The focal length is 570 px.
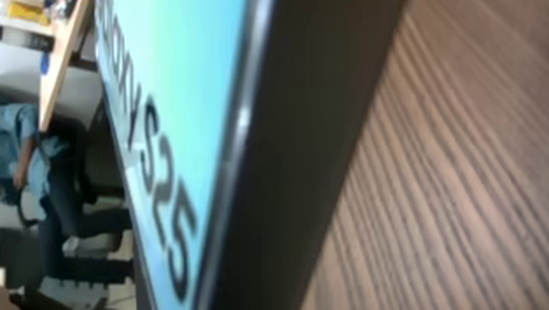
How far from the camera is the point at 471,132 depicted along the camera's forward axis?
0.837ft

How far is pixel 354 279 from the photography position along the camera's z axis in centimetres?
29.7

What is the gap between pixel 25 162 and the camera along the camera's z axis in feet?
7.863

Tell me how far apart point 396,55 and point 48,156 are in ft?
7.554

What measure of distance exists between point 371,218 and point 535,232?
87mm

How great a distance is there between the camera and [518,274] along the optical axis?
224 millimetres

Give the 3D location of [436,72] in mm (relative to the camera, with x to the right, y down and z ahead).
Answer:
(72, -37, 279)

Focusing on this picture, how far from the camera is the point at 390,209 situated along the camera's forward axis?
11.24 inches

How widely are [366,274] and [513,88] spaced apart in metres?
0.108

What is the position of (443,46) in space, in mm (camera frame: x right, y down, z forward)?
(74, -49, 278)

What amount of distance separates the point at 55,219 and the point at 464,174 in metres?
2.440

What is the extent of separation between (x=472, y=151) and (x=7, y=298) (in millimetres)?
263

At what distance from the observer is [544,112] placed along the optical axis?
9.01 inches

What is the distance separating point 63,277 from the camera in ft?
8.164

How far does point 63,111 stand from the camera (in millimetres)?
2495

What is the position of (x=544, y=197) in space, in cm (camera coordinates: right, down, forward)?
(9.4, 1.5, 22.2)

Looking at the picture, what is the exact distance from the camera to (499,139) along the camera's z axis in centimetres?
24.3
